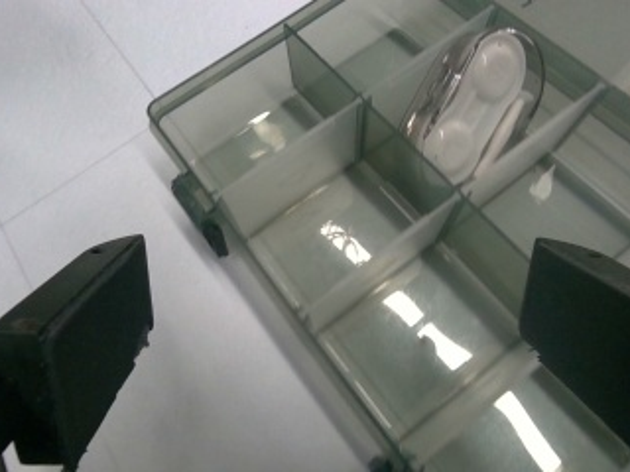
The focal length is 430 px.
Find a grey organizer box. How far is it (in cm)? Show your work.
Position in the image: (388, 250)
Edge pixels: (320, 349), (624, 97)
Size in the image = √((624 − 320)² + (349 − 97)²) = 395 px
Physical size ≈ 13.5 cm
Depth = focal length × physical size ÷ size in the image = 430 × 13.5 ÷ 395 = 14.7 cm
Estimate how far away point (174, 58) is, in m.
0.22
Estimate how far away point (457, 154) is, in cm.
15.3
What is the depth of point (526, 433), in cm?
14.3
